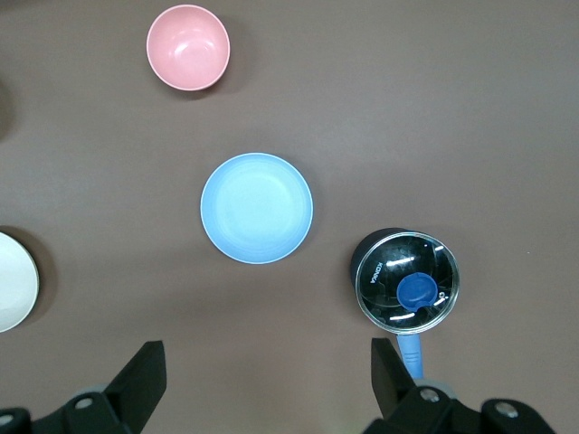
Question: For the log: distance between the surface at [421, 21] and the surface at [416, 400]?
Answer: ~0.675 metres

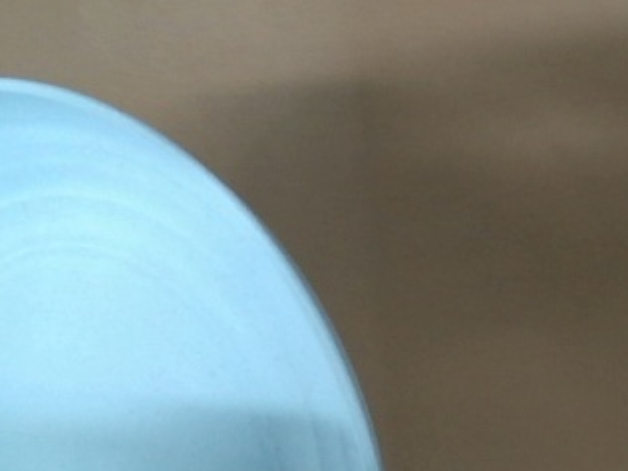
Question: For the log: distance between the surface at [34, 209] and the surface at [193, 386]?
Answer: ~0.056 metres

